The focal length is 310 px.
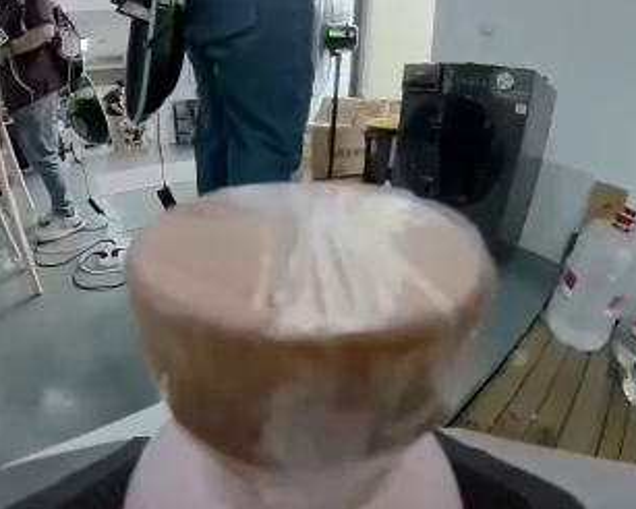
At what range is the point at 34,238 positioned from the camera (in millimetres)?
1345

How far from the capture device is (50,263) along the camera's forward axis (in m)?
1.139

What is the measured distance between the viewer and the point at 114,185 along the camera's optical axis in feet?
7.723

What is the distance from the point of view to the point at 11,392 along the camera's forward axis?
56.1 cm

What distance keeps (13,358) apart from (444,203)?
179.5cm

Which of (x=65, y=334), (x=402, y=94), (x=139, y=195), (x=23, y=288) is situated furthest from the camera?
(x=139, y=195)

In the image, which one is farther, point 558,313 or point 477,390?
point 558,313

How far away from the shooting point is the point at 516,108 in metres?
1.070

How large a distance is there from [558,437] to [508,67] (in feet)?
4.254

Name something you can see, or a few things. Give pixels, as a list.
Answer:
- bottle [297,478]

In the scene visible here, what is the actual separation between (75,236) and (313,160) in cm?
166.2

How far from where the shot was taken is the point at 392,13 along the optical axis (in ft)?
7.996

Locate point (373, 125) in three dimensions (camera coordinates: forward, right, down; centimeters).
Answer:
(212.1, 39.8, -90.9)

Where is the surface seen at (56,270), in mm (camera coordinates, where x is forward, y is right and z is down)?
(1097, -1142, 46)

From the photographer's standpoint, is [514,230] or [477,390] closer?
[477,390]

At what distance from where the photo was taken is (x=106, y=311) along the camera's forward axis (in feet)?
2.963

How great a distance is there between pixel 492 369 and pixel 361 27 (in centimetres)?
310.9

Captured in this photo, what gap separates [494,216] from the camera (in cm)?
128.5
